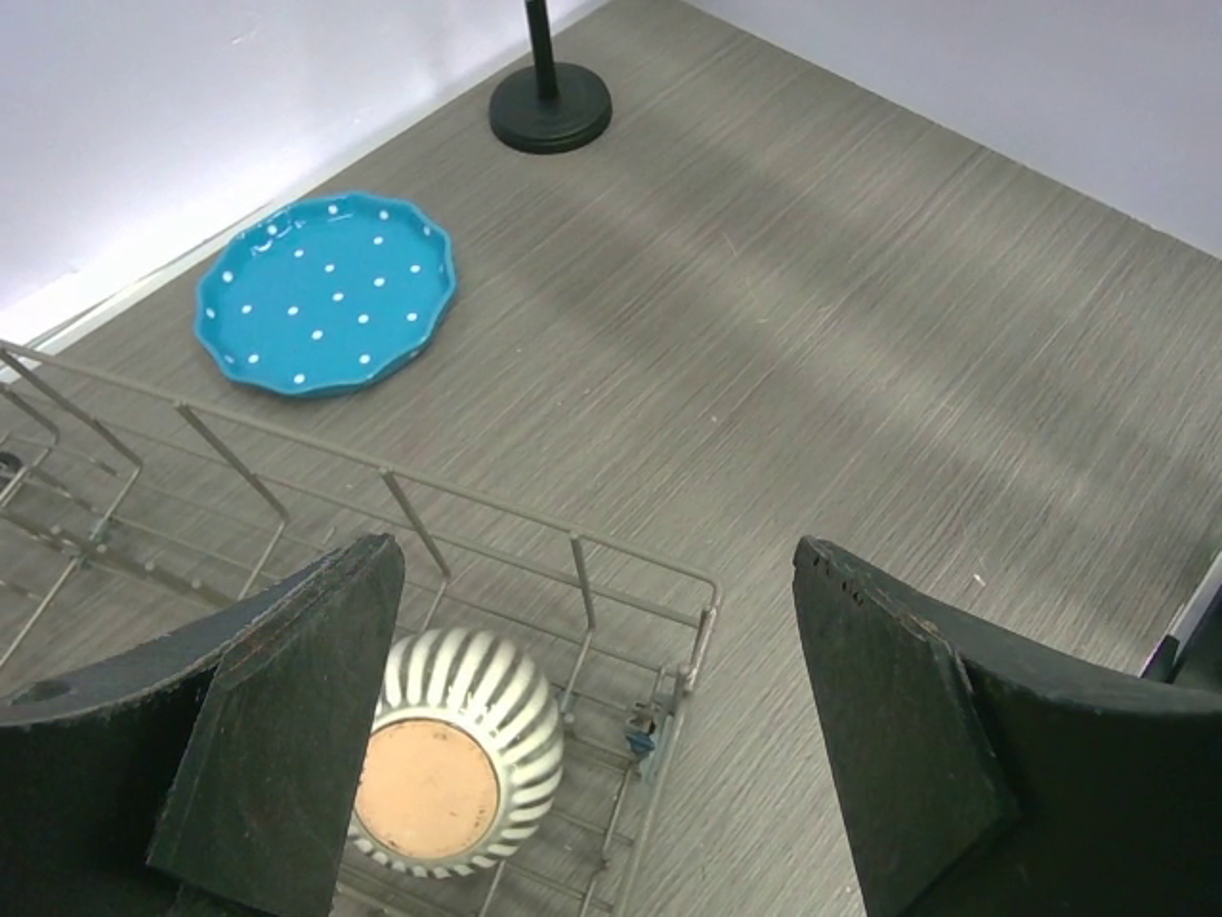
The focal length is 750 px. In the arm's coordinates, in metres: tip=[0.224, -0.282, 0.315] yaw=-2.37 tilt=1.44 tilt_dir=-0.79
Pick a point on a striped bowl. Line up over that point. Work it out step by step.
Striped bowl: pixel (461, 774)
Going straight down, the gripper lands at: (631, 790)
Error right in the picture ~ -0.062 m
Error up in the picture ~ -0.012 m (as if seen from straight overhead; perspective puts the point's pixel above the landing spot)
Picture right, in the arm's axes = (cos(yaw), sin(yaw)) = (cos(-2.37), sin(-2.37)) = (-0.717, -0.697)
Picture up, in the arm's axes = (-sin(yaw), cos(yaw)) = (0.697, -0.717)
Move = error right * picture right + error up * picture up = -0.062 * (-0.717, -0.697) + (-0.012) * (0.697, -0.717) = (0.036, 0.052) m
New position = tip + move = (0.224, -0.282) + (0.036, 0.052) = (0.260, -0.230) m
Length of the move = sqrt(0.036**2 + 0.052**2) = 0.063 m
Lined up to begin with (within 0.02 m)? 0.063 >= 0.02, so no
